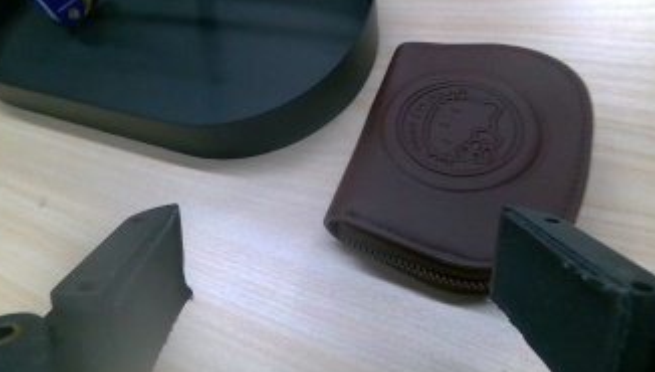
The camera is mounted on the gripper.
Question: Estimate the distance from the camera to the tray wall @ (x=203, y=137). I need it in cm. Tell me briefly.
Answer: Estimated at 20.8cm.

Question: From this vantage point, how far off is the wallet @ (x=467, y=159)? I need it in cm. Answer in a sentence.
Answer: It's roughly 17.0cm from the lens.

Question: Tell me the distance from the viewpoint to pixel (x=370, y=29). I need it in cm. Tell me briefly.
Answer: Depth: 22.1cm.

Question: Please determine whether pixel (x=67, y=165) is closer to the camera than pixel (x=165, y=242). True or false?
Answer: False.

